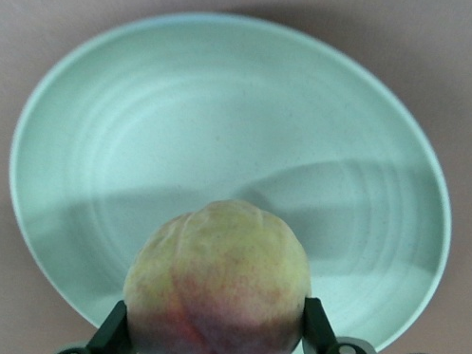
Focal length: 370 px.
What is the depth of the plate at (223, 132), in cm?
17.9
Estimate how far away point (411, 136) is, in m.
0.160
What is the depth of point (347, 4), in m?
0.153
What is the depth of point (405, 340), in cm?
23.8
